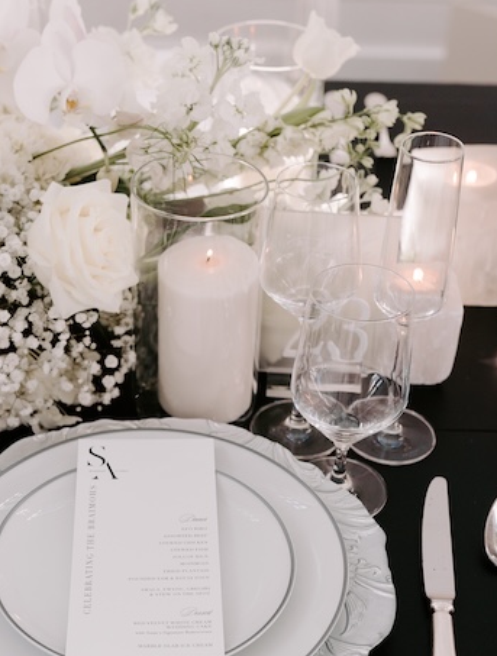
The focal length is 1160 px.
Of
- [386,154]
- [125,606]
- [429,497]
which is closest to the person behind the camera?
[125,606]

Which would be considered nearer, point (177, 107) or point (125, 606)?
point (125, 606)

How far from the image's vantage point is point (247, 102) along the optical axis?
109 centimetres

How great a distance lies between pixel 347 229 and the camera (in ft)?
3.59

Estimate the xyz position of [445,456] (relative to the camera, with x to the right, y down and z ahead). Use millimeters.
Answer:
(186, 122, 1102)

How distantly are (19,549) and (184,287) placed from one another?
0.92ft

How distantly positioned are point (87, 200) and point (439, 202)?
1.18 feet

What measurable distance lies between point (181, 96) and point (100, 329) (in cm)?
23

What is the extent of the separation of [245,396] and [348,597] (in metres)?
0.27

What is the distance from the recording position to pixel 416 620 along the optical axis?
932mm

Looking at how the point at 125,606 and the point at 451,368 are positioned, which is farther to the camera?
the point at 451,368

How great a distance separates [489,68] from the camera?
2.88 metres

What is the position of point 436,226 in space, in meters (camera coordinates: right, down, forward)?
(0.18, -0.10, 1.16)

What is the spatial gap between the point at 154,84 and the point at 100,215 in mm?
247

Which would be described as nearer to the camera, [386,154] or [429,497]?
[429,497]

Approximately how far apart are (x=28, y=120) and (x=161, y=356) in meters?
0.25

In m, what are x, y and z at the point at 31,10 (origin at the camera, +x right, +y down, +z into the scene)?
(-0.20, -0.29, 1.07)

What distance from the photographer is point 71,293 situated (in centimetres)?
99

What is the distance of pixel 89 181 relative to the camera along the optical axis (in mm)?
1159

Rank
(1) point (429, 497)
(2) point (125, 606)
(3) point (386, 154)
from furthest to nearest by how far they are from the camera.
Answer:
(3) point (386, 154)
(1) point (429, 497)
(2) point (125, 606)

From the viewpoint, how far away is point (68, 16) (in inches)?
40.4

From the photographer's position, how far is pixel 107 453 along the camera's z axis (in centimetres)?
98

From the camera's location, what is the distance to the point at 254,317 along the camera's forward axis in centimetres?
108
